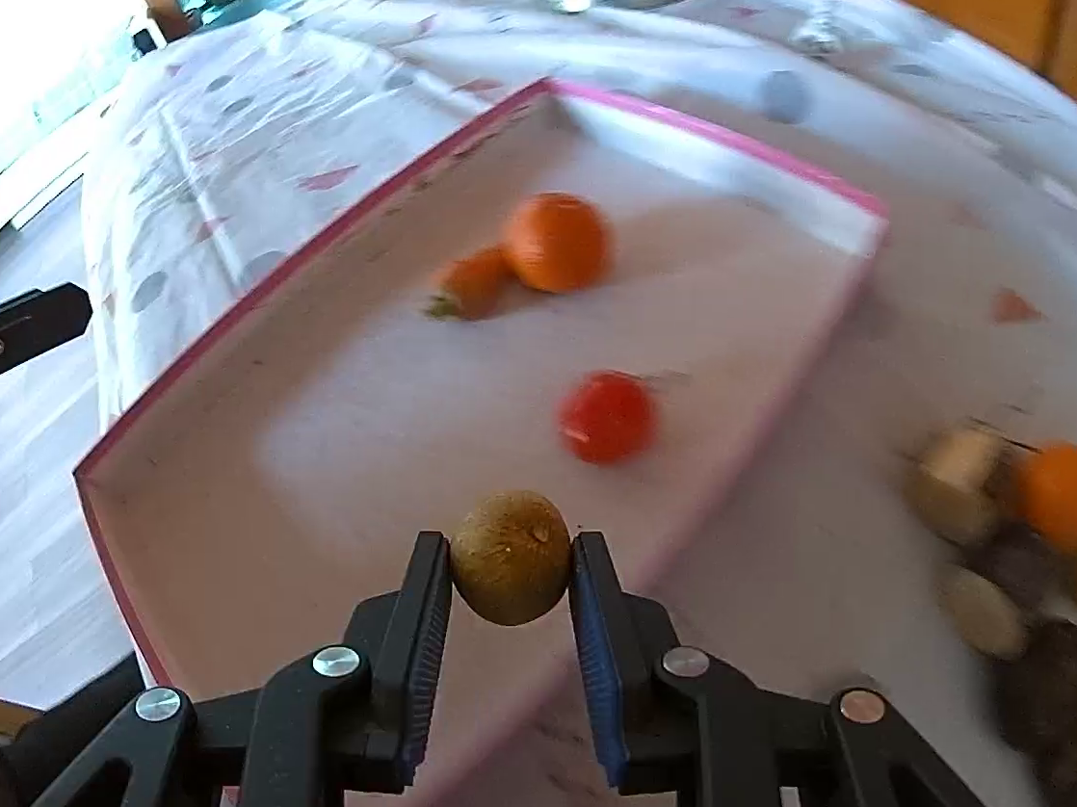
I'm wondering whether the red tomato is less wide than 1.8 centimetres. Reply YES or NO. -> NO
Confirm or deny: the small orange @ <556, 233> is wider than 8.4 centimetres. Reply YES or NO. -> NO
How far away from the viewer does the pink-rimmed tray sit? Say it as you would aloud. -> twenty-one centimetres
Which would the camera see as farther away: the small orange @ <556, 233> or the red tomato? -> the small orange
Next, the distance between the small orange @ <556, 233> and the carrot @ <470, 286>. Say it as you would aloud. -> four centimetres
Where along the depth axis is the carrot, counting from the camera? Say it as you would aloud. -> twenty-two centimetres
